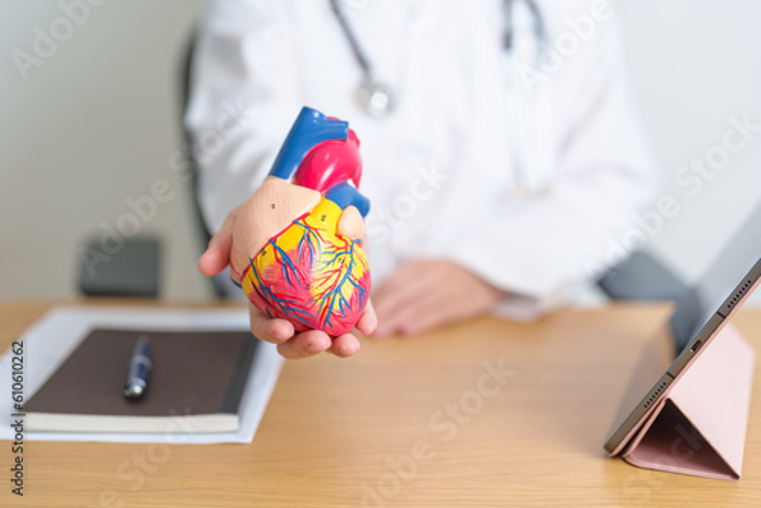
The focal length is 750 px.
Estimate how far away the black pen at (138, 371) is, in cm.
66.1
